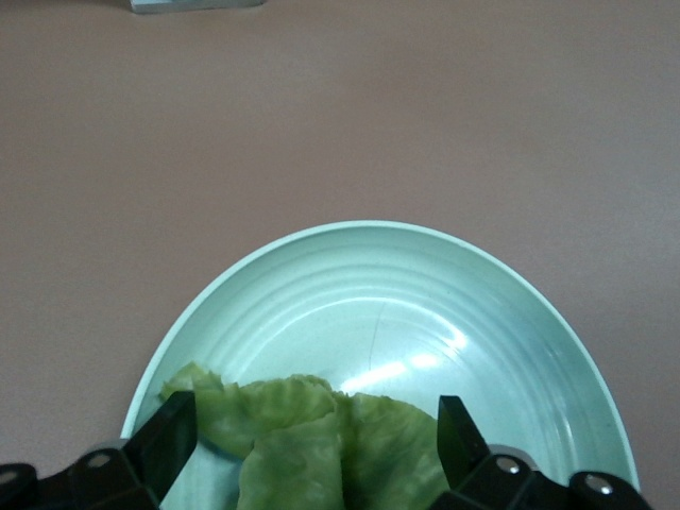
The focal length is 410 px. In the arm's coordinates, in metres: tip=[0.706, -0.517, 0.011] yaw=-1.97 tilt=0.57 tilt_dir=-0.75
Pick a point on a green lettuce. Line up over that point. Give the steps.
Green lettuce: at (319, 446)
Where the gripper would land: (317, 415)
Offset right in the picture ≈ -0.001 m
Offset up in the picture ≈ -0.012 m
Picture right, in the arm's axes = (cos(yaw), sin(yaw)) = (cos(-1.97), sin(-1.97)) = (-0.389, -0.921)
Picture up, in the arm's axes = (-sin(yaw), cos(yaw)) = (0.921, -0.389)
Move = offset right × picture right + offset up × picture up = -0.001 × (-0.389, -0.921) + (-0.012) × (0.921, -0.389) = (-0.011, 0.006) m
Goal = tip + move = (0.706, -0.517) + (-0.011, 0.006) = (0.695, -0.511) m
Length of the move = √((-0.011)² + 0.006²) = 0.013 m
Lined up before moving (within 0.02 m)? 0.013 < 0.02, so yes
